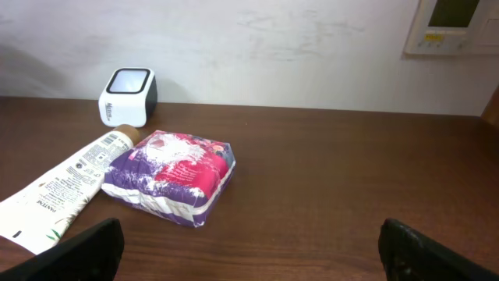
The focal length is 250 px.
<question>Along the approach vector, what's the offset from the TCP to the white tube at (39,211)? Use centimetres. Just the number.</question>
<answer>14.1</answer>
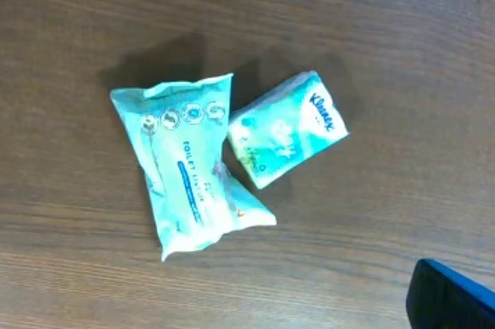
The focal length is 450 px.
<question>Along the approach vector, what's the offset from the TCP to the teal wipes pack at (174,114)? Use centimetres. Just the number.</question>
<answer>19.7</answer>
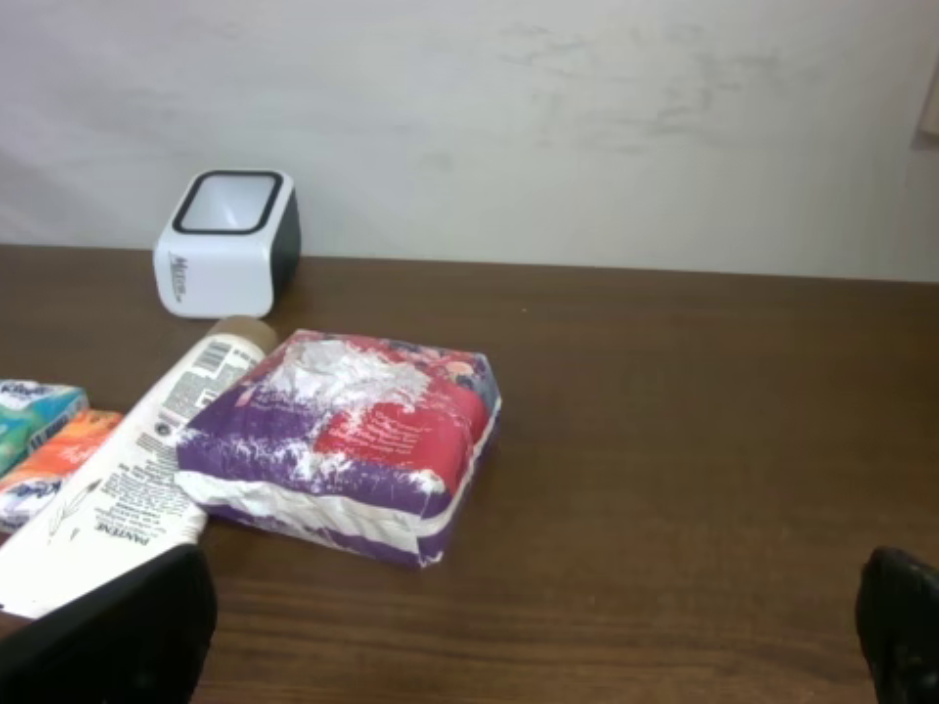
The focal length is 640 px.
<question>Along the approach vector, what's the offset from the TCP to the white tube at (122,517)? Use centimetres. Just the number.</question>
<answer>14.7</answer>
